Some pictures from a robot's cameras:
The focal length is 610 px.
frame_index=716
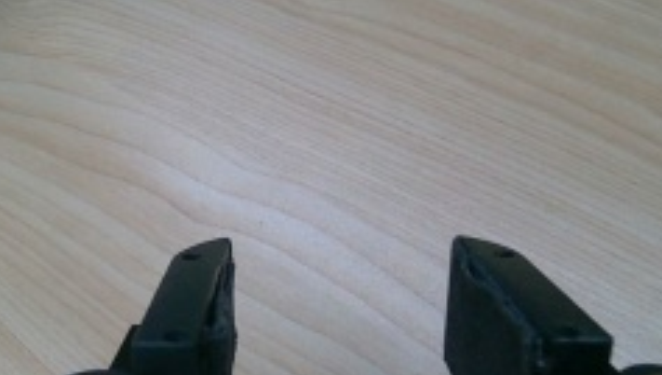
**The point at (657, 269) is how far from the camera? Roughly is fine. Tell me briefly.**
20 cm from the camera.

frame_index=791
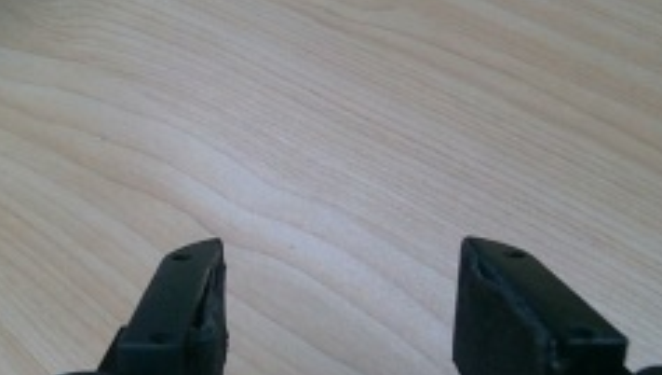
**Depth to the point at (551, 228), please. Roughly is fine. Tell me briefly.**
Estimated at 20 cm.

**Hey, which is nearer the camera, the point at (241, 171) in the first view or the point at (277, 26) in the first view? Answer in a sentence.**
The point at (241, 171) in the first view is closer.

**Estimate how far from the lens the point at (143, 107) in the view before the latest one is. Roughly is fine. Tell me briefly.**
Estimated at 25 cm.

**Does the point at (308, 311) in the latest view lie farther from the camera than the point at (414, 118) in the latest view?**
No.

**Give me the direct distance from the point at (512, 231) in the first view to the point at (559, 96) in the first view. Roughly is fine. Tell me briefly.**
About 6 cm, straight-line.

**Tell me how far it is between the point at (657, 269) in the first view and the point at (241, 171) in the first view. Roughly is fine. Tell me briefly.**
About 14 cm.

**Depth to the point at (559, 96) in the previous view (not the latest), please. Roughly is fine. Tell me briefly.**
Maybe 24 cm.

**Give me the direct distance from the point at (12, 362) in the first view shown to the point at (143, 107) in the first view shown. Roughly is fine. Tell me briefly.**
Looks like 11 cm.

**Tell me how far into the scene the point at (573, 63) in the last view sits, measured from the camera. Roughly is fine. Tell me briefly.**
Maybe 25 cm.

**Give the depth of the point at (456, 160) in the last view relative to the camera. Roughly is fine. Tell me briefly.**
Maybe 22 cm.

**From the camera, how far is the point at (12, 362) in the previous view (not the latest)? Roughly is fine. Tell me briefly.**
Approximately 19 cm.

